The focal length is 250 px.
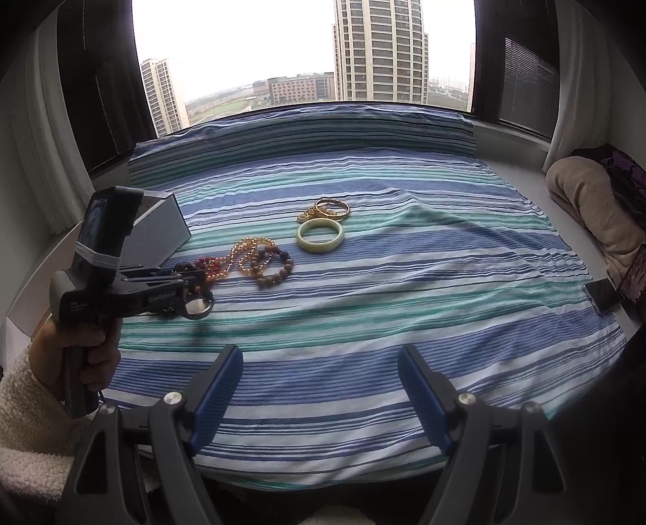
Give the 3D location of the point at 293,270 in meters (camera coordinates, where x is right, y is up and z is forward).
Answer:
(-0.043, -0.012, 0.362)

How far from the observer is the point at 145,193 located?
0.406 metres

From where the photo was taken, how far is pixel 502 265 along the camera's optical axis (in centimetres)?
34.4

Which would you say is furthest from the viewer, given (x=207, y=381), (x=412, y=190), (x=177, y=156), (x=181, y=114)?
(x=181, y=114)

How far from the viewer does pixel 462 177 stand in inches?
22.59

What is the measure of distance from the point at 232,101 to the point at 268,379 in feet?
2.981

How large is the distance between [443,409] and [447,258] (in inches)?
13.34

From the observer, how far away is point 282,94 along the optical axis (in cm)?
73.9

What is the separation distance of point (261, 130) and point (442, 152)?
0.579m

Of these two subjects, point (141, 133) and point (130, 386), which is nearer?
point (130, 386)

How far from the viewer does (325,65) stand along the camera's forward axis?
0.675 m

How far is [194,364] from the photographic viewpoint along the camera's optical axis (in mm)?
259

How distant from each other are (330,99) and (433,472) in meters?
0.994

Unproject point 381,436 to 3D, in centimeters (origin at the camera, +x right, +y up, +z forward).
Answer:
(5.7, -16.4, 19.3)

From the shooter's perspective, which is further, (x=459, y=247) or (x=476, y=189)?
(x=476, y=189)

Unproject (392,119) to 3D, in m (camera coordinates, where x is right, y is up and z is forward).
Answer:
(0.214, 0.442, 0.662)

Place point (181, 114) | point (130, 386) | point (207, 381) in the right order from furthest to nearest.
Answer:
1. point (181, 114)
2. point (130, 386)
3. point (207, 381)

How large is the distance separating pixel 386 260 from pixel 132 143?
1069 mm

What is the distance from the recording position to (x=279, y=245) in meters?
0.407

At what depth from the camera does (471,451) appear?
1.81 inches

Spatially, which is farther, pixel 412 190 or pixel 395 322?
pixel 412 190

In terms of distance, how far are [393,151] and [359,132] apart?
0.117 m

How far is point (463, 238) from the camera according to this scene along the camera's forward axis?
391mm
